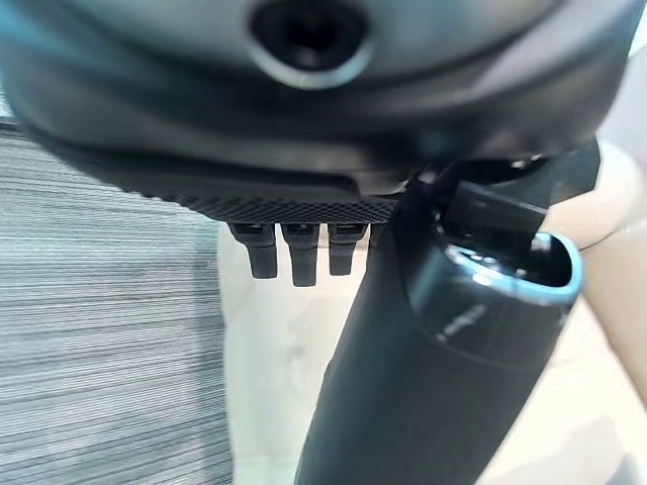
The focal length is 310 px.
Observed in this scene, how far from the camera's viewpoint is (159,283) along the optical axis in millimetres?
668

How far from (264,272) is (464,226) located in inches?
4.24

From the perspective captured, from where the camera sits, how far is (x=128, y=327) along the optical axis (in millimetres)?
610

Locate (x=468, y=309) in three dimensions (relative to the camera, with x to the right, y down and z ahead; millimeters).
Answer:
(26, 11, 62)

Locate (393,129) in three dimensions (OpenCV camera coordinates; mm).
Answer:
(10, -23, 57)

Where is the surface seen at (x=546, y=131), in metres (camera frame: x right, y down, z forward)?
(0.039, -0.023, 0.058)

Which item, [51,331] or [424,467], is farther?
[51,331]

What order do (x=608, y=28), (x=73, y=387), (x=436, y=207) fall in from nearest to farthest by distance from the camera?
(x=608, y=28)
(x=436, y=207)
(x=73, y=387)

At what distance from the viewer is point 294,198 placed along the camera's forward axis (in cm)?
7.3

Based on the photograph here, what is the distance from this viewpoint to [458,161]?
0.208ft

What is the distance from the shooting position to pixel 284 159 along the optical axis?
0.203 feet

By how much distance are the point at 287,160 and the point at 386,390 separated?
0.061m

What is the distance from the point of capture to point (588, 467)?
36.8 cm

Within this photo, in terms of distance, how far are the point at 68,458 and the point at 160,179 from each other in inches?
26.97

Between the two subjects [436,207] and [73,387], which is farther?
[73,387]

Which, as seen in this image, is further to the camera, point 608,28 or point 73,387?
point 73,387

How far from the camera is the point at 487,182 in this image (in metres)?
0.063

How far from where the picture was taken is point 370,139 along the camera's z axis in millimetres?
59

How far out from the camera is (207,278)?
71.6cm

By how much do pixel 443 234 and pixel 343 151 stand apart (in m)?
0.028

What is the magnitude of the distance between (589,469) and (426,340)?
0.479 meters

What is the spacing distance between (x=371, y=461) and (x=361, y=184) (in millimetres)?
75

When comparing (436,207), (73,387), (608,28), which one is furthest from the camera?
(73,387)
